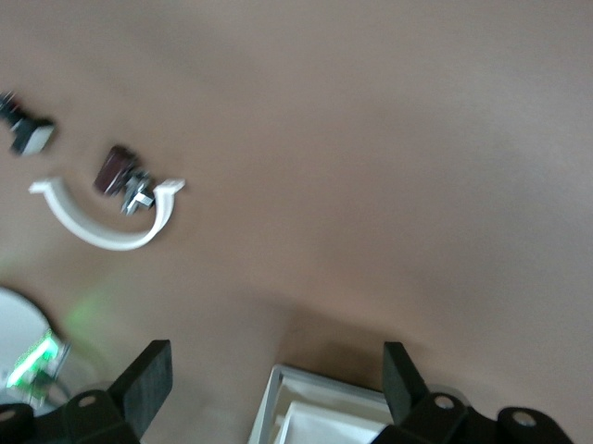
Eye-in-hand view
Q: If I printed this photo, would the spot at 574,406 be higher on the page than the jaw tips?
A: No.
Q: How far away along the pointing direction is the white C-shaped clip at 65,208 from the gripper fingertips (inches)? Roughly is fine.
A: About 12 inches.
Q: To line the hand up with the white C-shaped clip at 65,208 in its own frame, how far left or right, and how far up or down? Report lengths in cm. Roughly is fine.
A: 30 centimeters to the left, 6 centimeters up.
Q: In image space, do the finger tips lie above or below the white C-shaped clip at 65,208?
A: Below.
